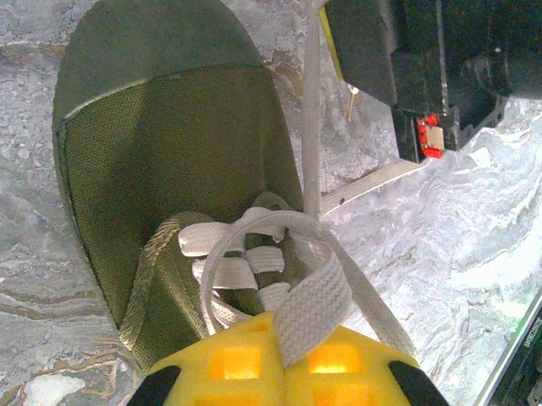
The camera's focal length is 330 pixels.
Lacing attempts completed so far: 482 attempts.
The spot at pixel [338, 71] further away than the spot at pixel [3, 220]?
Yes
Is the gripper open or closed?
The gripper looks closed, with its yellow fingers together at the lace.
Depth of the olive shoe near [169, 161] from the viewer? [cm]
About 12.8 centimeters
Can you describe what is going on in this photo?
A green canvas shoe with white laces lies on a gray and white marbled surface. Yellow gripper fingers at the bottom of the view are at a flat white lace that curves up in a loop. A black device with a small red part sticks in from the upper right.
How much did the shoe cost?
Can't tell from the photo.
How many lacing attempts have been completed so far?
482 attempts.
